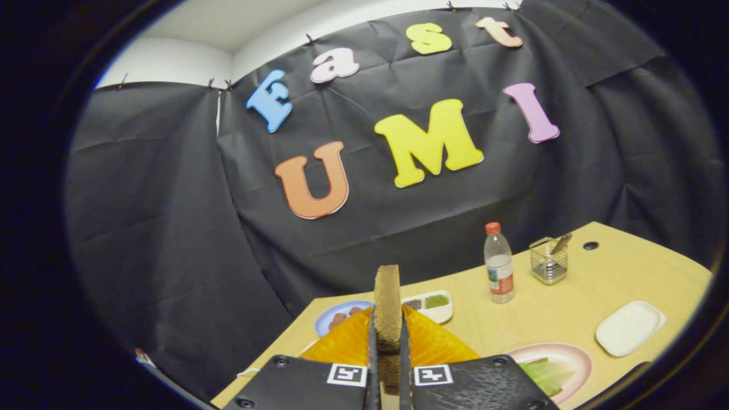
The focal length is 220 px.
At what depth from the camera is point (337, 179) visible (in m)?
0.882

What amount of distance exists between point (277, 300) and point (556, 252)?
42.46 inches

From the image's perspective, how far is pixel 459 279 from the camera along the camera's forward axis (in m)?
0.631

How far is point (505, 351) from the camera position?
0.853ft

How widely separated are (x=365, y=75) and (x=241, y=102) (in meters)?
0.694

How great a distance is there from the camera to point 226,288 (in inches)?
28.32

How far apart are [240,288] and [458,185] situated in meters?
1.014

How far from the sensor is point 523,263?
55.0 centimetres

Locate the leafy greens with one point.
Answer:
(543, 374)

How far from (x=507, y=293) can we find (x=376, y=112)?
84.3 centimetres

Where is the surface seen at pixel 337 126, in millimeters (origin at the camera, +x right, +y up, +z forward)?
(-122, 369, 871)

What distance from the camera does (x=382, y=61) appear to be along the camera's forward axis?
0.790m

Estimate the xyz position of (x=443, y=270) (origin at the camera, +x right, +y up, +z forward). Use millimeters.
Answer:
(309, -300, 815)

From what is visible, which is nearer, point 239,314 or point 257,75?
point 239,314

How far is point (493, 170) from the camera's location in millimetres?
744

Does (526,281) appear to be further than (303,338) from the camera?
No

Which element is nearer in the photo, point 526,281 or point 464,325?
point 464,325

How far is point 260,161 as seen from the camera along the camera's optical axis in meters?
0.939
